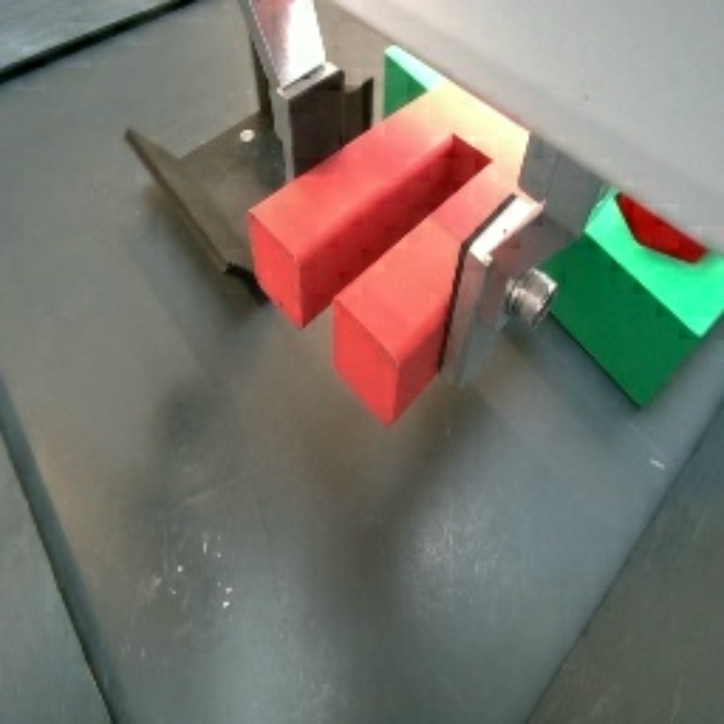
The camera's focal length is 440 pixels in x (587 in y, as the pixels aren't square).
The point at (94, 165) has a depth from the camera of 32 centimeters.
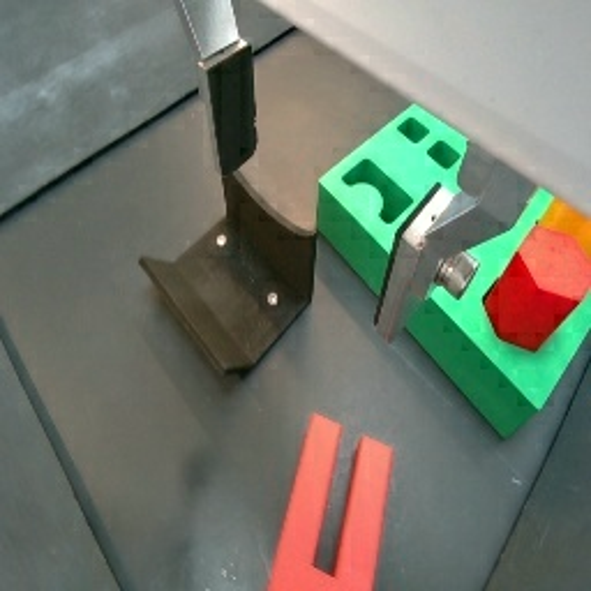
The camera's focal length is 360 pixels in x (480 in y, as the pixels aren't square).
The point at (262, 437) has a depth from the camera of 29 centimeters.
